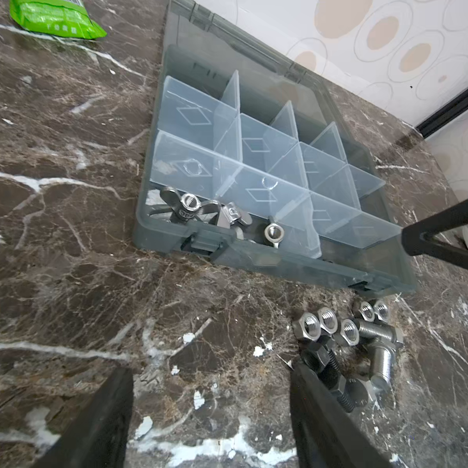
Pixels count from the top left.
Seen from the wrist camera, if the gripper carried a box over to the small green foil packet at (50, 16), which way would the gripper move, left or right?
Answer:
left
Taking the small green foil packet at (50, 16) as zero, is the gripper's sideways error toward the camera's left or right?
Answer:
right
